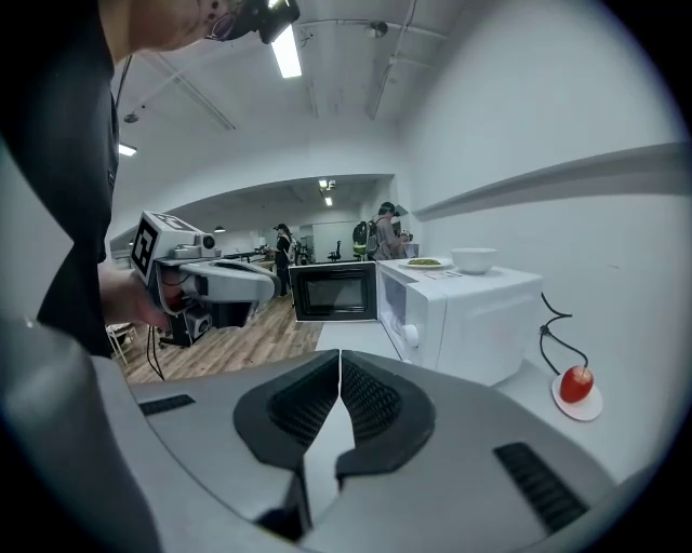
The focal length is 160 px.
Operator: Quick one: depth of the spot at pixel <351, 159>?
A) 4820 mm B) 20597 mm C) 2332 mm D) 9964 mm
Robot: C
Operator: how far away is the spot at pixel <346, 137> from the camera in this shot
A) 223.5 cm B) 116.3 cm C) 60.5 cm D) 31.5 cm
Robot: A
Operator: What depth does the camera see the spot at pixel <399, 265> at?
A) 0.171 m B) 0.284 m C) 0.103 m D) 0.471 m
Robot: D
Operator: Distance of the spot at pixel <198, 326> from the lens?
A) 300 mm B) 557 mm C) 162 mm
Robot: C
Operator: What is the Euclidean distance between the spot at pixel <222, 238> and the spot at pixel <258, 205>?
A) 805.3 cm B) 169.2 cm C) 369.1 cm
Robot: B
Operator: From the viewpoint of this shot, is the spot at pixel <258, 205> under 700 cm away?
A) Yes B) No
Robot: A
